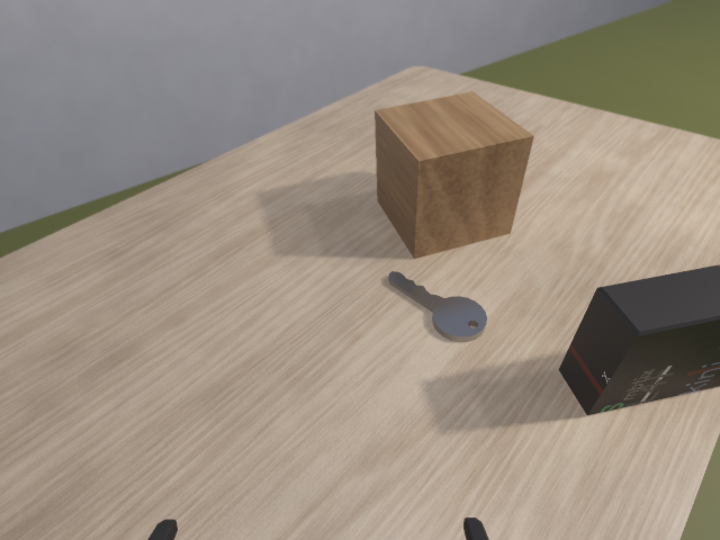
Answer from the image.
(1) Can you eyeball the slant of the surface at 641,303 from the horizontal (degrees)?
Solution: 0°
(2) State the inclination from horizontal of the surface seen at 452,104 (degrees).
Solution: 0°
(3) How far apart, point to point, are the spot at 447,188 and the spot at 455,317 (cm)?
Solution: 6 centimeters
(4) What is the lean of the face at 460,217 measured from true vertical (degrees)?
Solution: 0°
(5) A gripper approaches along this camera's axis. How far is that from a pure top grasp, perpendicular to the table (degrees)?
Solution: 46°
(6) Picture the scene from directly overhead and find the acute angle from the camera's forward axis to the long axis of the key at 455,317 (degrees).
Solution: 33°
